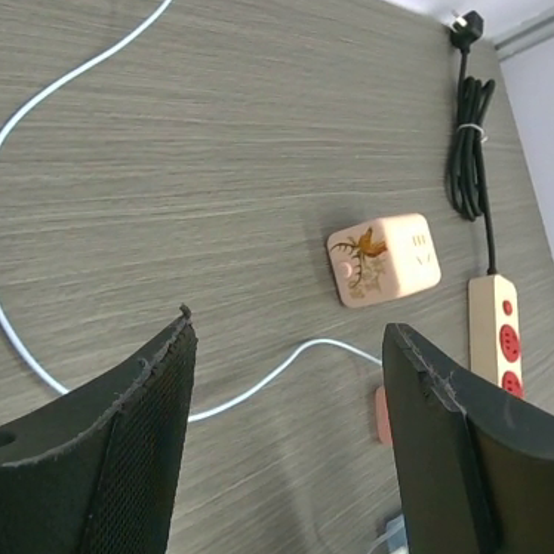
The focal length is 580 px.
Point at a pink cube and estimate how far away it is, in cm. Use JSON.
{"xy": [382, 258], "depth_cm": 40.0}
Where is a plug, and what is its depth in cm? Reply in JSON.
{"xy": [468, 25], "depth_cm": 66.3}
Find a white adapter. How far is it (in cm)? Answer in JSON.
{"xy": [494, 341], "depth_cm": 53.6}
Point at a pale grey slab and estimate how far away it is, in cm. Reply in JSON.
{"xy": [277, 117], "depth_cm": 43.0}
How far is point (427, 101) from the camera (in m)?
0.61
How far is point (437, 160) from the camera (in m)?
0.59
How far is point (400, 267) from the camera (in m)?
0.40
